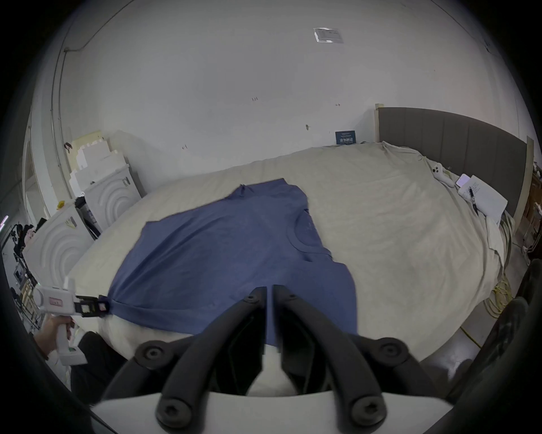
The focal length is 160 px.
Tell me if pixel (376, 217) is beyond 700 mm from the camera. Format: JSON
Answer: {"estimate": false}
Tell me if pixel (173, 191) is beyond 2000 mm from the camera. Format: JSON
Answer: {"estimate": false}
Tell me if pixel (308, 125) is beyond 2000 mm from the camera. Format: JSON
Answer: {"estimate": false}
